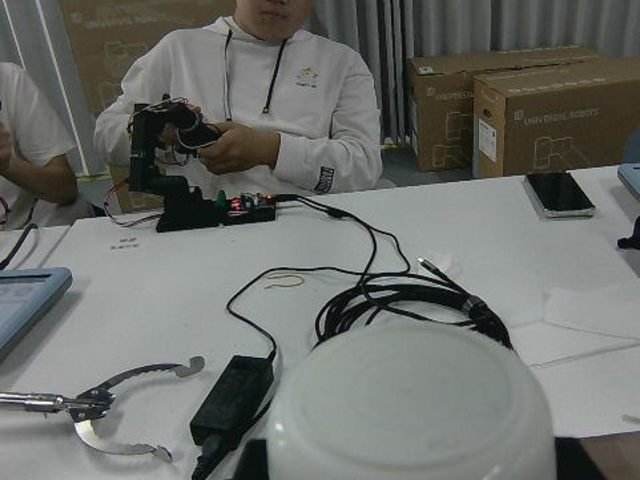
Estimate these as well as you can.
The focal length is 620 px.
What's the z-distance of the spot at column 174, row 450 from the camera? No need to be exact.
610 mm
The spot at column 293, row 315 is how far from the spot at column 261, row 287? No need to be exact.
87 mm
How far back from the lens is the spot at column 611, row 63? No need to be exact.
2712 mm
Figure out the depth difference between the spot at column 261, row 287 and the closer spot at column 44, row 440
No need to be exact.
216 mm
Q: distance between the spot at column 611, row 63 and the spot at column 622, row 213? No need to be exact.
2114 mm
